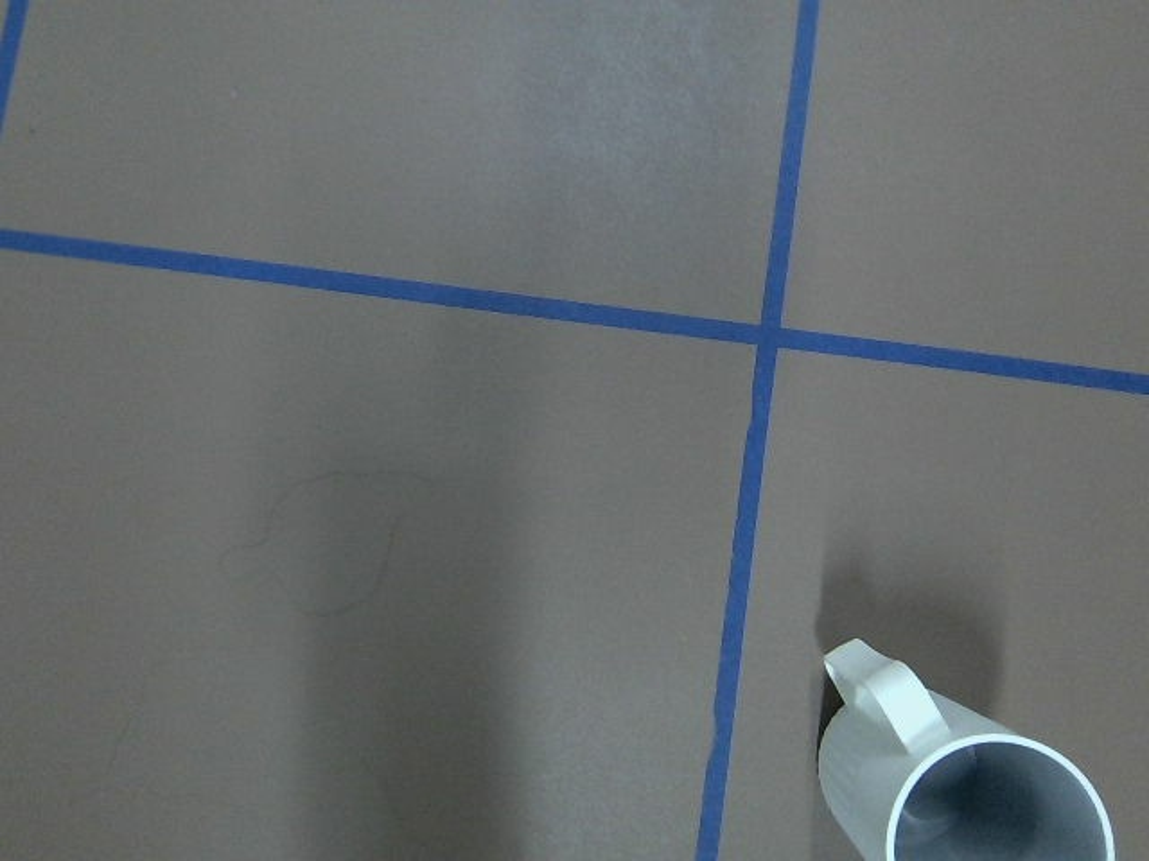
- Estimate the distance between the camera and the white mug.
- 303 mm.
